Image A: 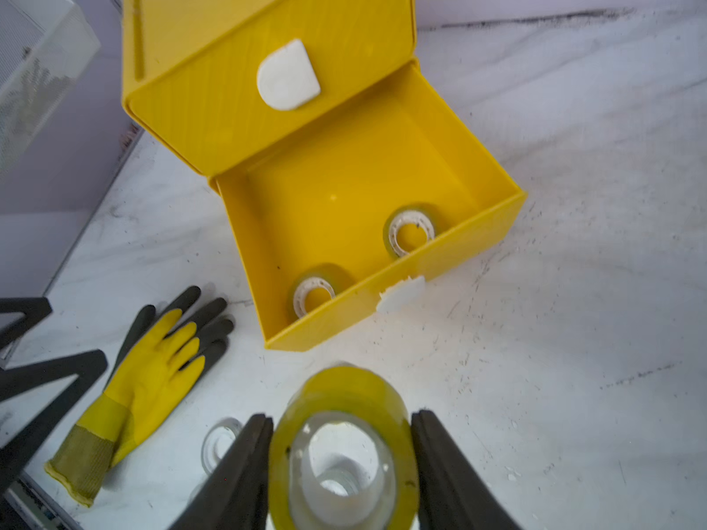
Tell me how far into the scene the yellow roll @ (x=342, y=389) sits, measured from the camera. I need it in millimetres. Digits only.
83
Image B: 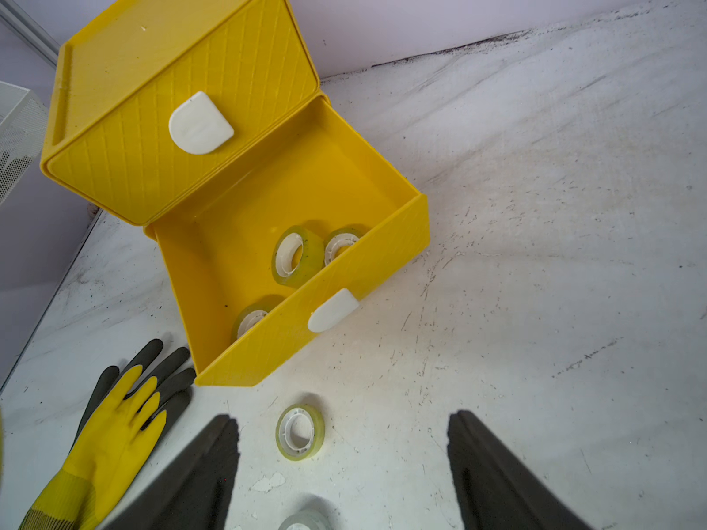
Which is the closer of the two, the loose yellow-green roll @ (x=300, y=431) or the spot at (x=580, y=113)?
loose yellow-green roll @ (x=300, y=431)
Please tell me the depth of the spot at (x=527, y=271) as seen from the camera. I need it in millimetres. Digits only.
283
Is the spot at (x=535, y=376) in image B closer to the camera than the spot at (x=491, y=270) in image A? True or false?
true
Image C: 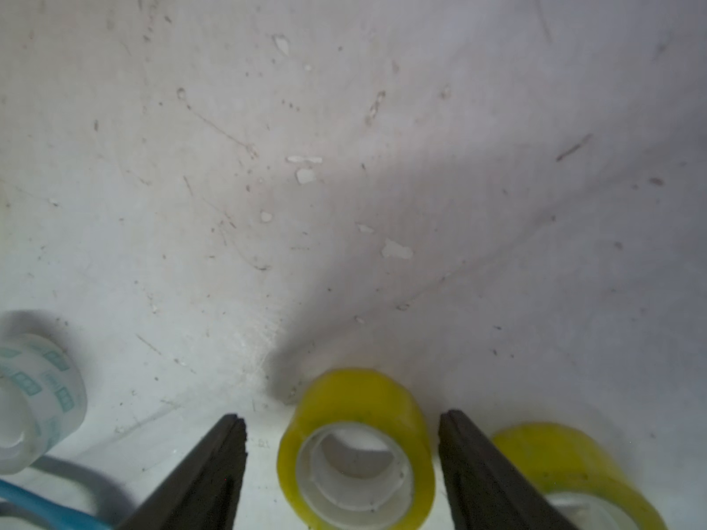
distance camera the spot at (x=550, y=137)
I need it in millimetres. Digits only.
84
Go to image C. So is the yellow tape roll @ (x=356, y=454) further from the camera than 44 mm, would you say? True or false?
true
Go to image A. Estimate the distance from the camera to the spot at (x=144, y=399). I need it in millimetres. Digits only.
334
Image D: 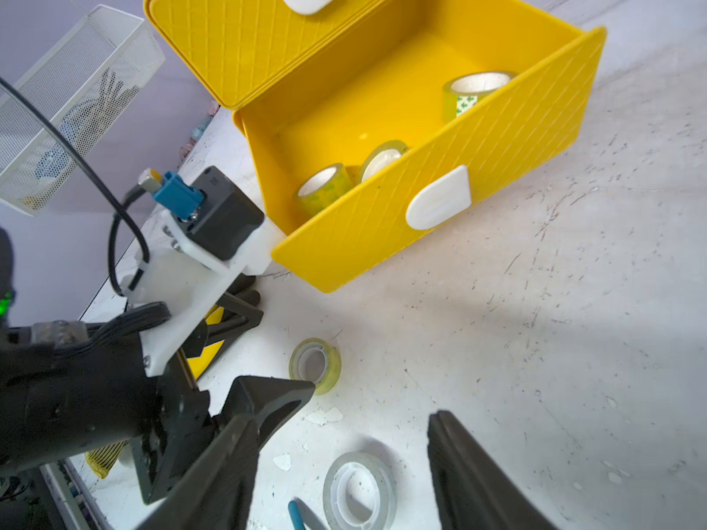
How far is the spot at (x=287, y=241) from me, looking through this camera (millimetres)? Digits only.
155
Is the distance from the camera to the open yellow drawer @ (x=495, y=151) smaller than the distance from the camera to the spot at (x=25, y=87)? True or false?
true
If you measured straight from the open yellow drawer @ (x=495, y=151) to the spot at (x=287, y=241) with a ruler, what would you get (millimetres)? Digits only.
119
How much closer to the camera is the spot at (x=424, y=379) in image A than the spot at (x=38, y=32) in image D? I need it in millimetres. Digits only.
160
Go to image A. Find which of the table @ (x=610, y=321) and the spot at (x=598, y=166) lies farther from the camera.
spot at (x=598, y=166)
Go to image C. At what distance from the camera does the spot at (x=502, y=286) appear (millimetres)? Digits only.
93
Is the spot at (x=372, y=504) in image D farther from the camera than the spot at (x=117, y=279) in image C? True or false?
true
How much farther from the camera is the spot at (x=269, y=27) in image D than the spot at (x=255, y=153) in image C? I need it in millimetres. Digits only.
100
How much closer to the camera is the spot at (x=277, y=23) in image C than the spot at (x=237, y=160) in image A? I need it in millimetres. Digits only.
143
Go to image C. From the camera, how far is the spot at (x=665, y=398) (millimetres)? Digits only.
93
